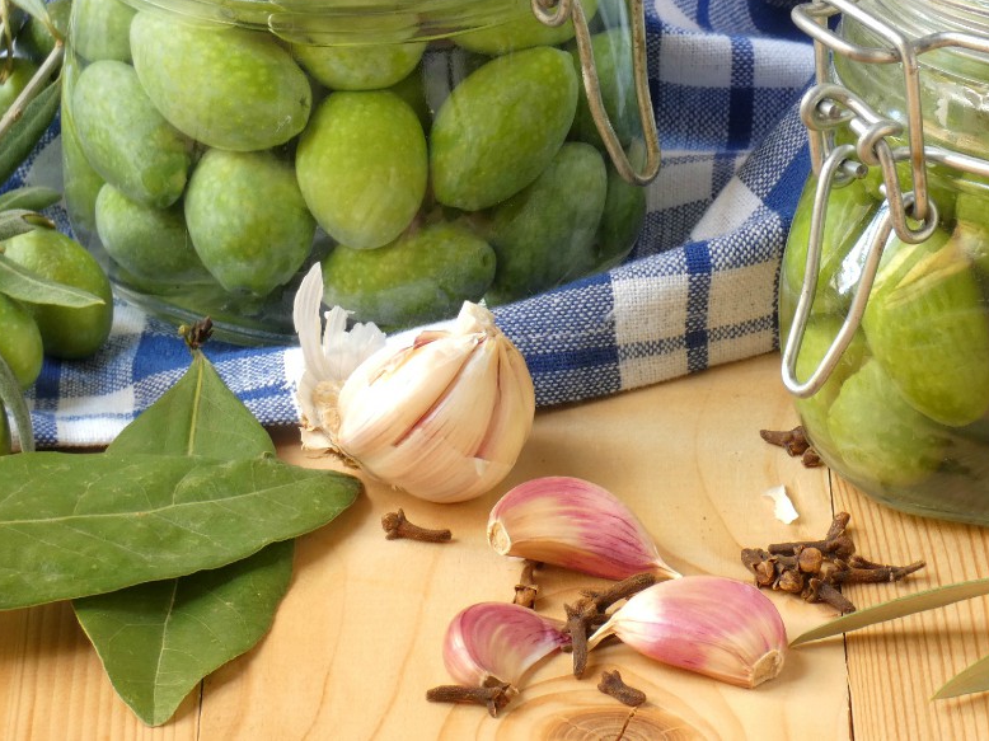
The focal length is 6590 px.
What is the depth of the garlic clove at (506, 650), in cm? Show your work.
Edge pixels: (443, 642), (568, 644)
True size ~ 2.1 cm
Apparent size = sqrt((568 - 443)**2 + (644 - 642)**2) = 125 px
Depth = focal length * true size / apparent size = 6590 * 2.1 / 125 = 110.7 cm
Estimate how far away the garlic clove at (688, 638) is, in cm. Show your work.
Edge pixels: (614, 610), (785, 658)
True size ~ 3.0 cm
Apparent size = sqrt((785 - 614)**2 + (658 - 610)**2) = 178 px
Depth = focal length * true size / apparent size = 6590 * 3.0 / 178 = 111.1 cm
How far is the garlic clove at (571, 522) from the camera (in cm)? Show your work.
Edge pixels: (487, 529), (679, 574)
True size ~ 3.4 cm
Apparent size = sqrt((679 - 487)**2 + (574 - 529)**2) = 197 px
Depth = focal length * true size / apparent size = 6590 * 3.4 / 197 = 113.7 cm
